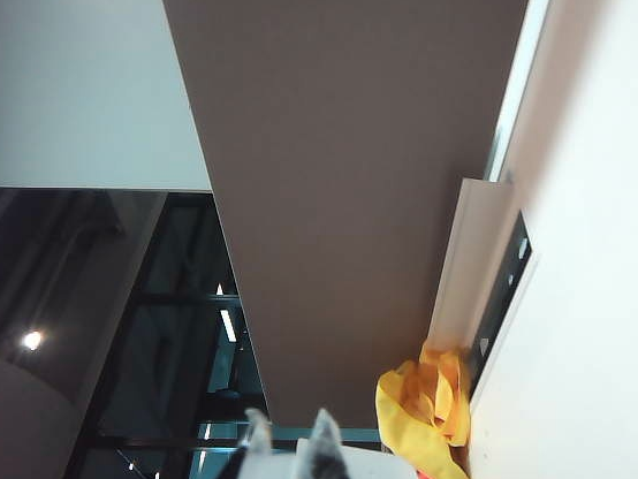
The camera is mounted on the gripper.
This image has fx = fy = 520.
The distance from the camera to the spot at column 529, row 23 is 0.460 metres.
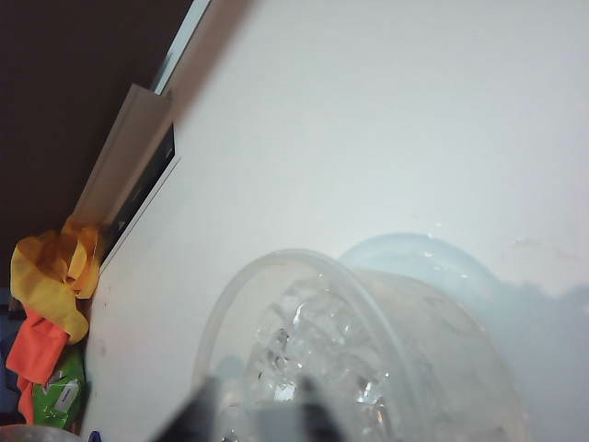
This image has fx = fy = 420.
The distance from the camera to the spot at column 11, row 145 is 0.624 metres.
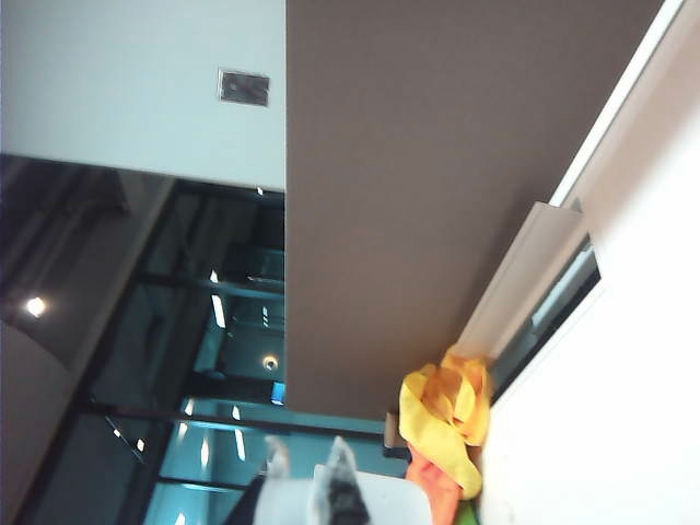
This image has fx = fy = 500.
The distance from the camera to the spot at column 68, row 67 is 1.892 metres.
